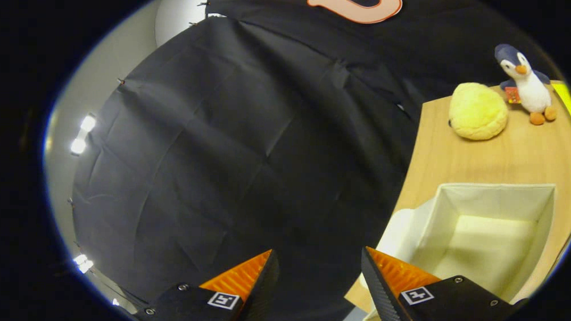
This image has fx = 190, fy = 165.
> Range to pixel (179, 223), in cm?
I'd estimate 67.5 centimetres.
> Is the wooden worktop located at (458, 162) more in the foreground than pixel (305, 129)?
yes
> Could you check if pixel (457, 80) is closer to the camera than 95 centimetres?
yes
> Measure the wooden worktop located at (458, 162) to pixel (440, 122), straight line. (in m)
Just about 0.209 metres.
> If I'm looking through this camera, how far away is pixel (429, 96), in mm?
I'd estimate 670 millimetres.
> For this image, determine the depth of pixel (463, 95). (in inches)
I'd estimate 10.4 inches.
